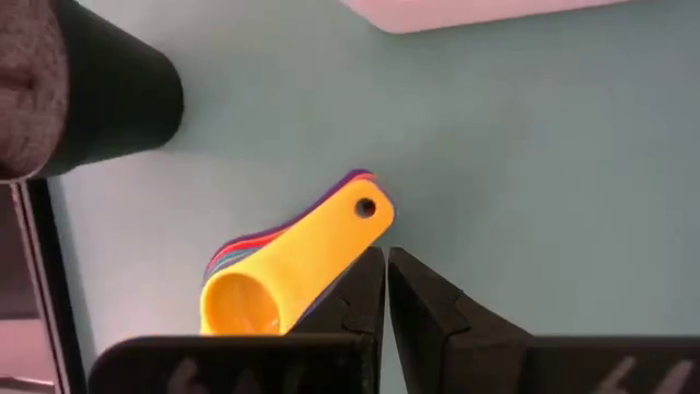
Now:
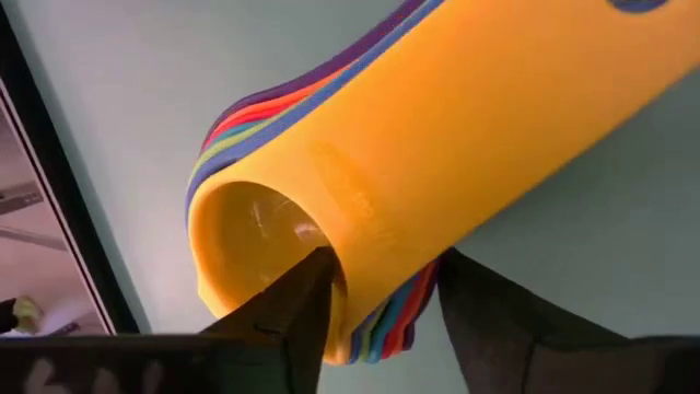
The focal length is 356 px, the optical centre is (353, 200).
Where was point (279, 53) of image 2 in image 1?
[247, 206]
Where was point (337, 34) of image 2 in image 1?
[278, 199]
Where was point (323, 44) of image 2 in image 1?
[271, 203]
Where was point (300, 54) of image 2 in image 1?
[259, 207]
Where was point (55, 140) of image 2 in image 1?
[72, 252]
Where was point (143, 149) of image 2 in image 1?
[149, 258]
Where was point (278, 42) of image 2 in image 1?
[247, 201]
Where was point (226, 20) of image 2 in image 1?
[218, 188]
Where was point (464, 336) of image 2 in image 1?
on the gripper
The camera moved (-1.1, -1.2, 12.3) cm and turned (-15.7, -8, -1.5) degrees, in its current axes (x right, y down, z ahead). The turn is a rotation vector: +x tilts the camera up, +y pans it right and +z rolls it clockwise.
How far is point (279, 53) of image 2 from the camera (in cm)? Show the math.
Match in image 1: (247, 206)
Lens distortion: small
With the camera's turn undone = (247, 206) rotated by (15.7, 8, 1.5) degrees = (298, 105)
Shift in y = 105 - 53 = 52 px
Pixels from centre = 105 - 200 = -95 px
Depth = (focal length * move down - pixels from centre * move ahead) / shift = (356 * (-1.2) - (-95) * 12.3) / 52 = (-427.2 - (-1168.5)) / 52 = 741.3 / 52 = 14.3 cm
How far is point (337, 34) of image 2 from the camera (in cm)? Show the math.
Match in image 1: (278, 199)
Lens distortion: small
With the camera's turn undone = (278, 199) rotated by (15.7, 8, 1.5) degrees = (328, 98)
Shift in y = 98 - 34 = 64 px
Pixels from centre = 98 - 200 = -102 px
Depth = (focal length * move down - pixels from centre * move ahead) / shift = (356 * (-1.2) - (-102) * 12.3) / 64 = (-427.2 - (-1254.6)) / 64 = 827.4 / 64 = 12.9 cm
